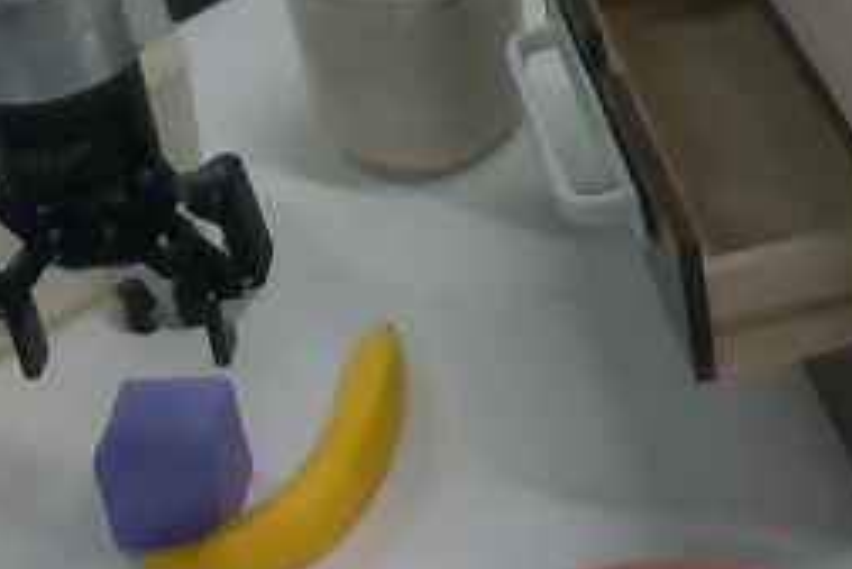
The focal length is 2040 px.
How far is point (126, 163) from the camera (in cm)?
87.6
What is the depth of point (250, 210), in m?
0.92
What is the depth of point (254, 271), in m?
0.92
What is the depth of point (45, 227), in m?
0.90
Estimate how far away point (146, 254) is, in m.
0.91
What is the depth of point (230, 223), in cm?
90.3
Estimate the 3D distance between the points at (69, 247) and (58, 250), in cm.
0.9
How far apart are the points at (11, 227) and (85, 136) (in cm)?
8.1
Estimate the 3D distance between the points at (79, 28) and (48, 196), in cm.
8.4
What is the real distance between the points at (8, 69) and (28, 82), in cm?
1.0
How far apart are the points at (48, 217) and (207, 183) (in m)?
0.07
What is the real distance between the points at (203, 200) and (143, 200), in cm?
2.7
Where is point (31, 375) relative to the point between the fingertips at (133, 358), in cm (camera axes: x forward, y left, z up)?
-0.5, 4.6, -0.7
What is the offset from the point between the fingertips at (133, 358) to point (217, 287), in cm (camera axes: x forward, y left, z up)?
-4.1, -4.5, 3.7
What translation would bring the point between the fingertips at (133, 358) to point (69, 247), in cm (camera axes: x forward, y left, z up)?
-4.7, 2.1, 5.6
